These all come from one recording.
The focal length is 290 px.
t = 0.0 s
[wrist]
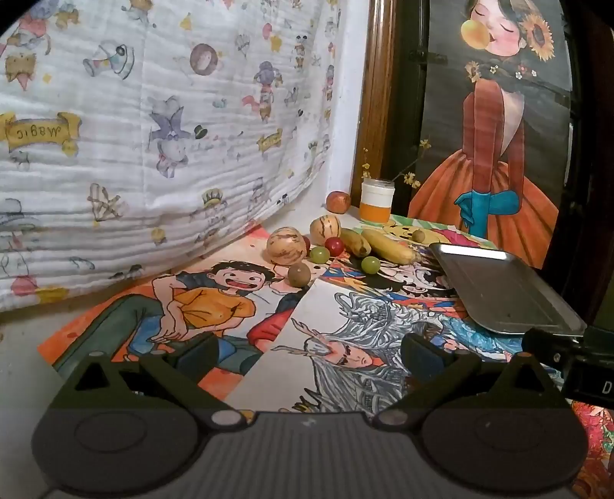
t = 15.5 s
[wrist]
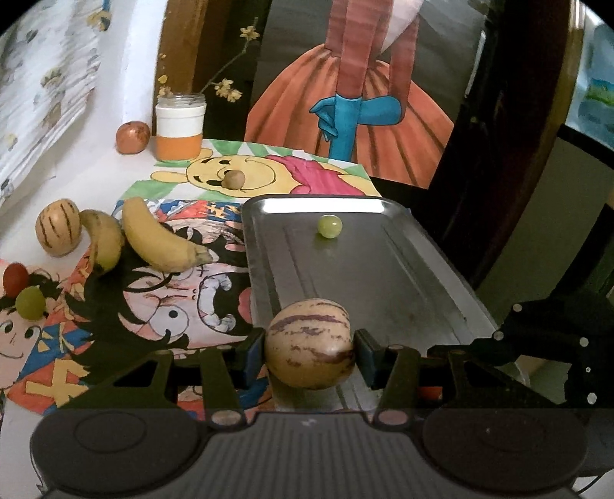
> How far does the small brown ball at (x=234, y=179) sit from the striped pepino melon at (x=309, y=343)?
Roughly 29.1cm.
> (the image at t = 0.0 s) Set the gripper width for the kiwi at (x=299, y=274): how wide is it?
Something like 2.8cm.
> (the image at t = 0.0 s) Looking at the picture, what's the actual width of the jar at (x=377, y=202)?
7.7cm
